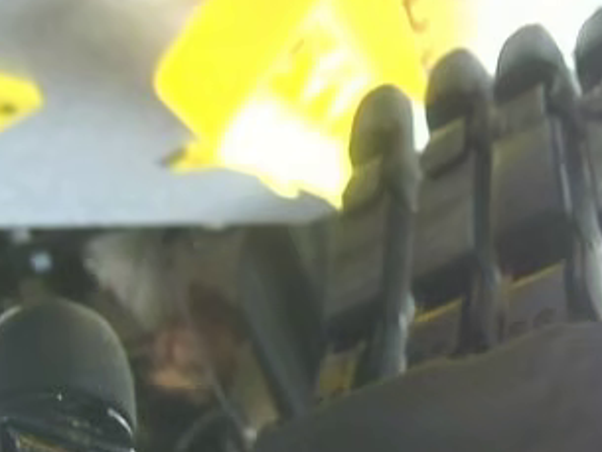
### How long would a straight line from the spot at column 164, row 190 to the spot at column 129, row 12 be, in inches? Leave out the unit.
8.8

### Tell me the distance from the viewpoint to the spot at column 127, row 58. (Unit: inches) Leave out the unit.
11.0

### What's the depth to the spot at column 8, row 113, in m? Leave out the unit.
0.270

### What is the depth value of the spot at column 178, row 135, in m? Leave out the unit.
0.377

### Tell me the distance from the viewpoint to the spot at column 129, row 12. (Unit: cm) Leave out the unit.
24.8

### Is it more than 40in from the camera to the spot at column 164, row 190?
no

